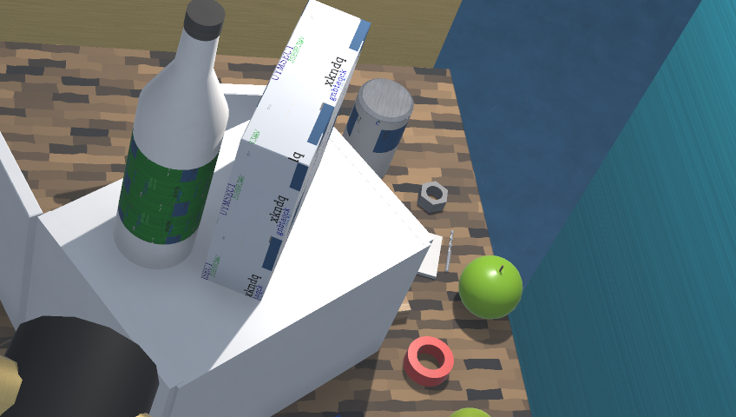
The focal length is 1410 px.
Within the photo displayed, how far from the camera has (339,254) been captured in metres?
1.36

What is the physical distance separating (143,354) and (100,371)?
41mm

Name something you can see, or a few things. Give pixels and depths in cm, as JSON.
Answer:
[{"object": "bottle", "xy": [174, 148], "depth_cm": 116.2}]

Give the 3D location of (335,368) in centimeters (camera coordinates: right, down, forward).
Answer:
(-3.5, 17.0, 150.1)

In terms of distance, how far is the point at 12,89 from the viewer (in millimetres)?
1647

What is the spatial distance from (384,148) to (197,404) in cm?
46.2

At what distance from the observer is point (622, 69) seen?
314.8 centimetres

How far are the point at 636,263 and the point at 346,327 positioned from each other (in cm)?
68.8

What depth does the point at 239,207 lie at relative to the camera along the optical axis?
121.4 cm

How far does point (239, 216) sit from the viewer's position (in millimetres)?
1224

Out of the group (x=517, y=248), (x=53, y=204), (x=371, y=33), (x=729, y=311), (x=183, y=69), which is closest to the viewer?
(x=183, y=69)

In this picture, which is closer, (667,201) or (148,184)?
(148,184)

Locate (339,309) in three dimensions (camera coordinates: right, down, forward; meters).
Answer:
(-0.027, 0.098, 1.363)

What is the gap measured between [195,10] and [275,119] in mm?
127

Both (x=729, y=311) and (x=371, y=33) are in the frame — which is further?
(x=371, y=33)

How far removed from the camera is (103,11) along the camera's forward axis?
5.788 feet

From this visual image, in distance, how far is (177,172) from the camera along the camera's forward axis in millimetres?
1187

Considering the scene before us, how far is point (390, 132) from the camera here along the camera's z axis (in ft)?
5.32
